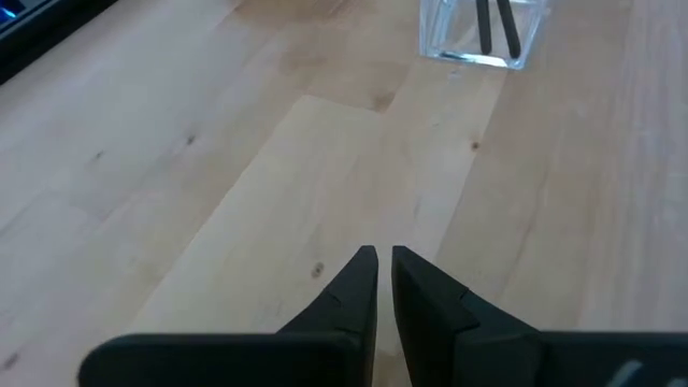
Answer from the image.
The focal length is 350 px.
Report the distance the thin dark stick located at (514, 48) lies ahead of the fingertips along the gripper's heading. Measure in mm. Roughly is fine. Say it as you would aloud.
ninety-two millimetres
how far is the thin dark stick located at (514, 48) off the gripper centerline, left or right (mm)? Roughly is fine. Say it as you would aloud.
right: seventy-four millimetres
